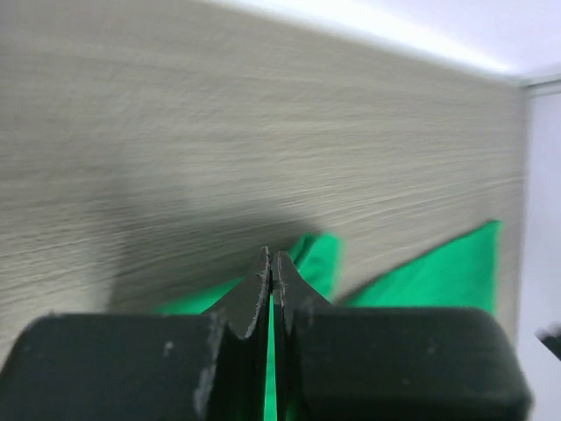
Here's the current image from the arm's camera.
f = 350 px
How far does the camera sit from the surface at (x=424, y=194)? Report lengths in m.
0.390 m
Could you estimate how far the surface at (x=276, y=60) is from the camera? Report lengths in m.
0.252 m
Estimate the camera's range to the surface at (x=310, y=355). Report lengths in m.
0.032 m
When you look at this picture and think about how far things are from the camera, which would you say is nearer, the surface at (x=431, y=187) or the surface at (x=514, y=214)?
The surface at (x=431, y=187)
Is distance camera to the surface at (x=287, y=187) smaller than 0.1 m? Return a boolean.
False
